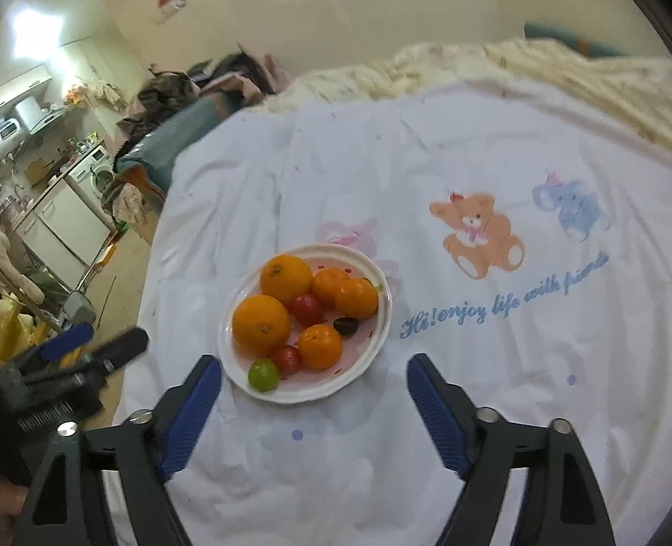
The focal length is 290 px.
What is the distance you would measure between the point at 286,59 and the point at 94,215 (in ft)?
7.024

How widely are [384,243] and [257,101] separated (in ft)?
2.649

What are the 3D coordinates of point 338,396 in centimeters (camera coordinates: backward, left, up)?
(-24.9, -0.3, -11.4)

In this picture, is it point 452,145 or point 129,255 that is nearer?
point 452,145

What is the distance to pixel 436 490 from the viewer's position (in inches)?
6.38

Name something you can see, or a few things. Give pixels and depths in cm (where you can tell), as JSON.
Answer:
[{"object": "cream blanket", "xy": [535, 67]}, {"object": "white plate", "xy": [372, 336], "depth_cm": 27.1}, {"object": "cloth", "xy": [519, 361], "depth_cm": 21.4}]

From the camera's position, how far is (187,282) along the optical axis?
0.387 meters

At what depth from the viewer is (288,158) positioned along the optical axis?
1.575ft

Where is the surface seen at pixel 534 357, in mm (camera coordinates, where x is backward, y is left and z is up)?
(-208, -183, -74)

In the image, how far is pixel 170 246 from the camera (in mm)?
449

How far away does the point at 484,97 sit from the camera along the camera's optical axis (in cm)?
53.7

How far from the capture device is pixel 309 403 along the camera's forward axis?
0.249 metres

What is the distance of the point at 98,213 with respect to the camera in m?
1.888

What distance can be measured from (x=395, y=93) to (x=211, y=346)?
2.597ft

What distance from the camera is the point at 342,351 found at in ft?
0.919

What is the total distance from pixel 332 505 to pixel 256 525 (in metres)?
0.075

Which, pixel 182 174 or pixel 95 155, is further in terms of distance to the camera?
pixel 95 155

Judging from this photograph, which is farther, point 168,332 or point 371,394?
point 168,332
